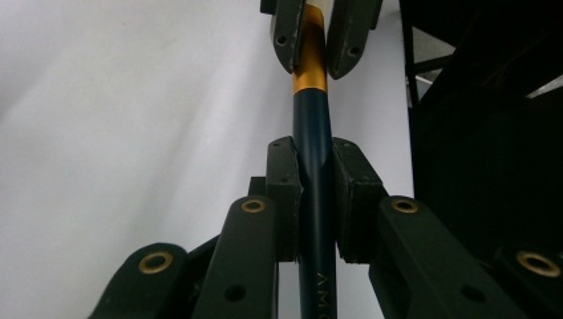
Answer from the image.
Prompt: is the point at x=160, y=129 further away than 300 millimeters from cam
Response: No.

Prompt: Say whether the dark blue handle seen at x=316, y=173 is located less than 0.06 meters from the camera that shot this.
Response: No.

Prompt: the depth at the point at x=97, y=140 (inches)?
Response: ~6.5 inches.

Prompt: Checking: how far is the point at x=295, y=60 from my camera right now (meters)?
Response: ~0.097 meters.

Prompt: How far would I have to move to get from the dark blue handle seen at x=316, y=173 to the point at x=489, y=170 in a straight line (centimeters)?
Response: ~19.8 centimeters.

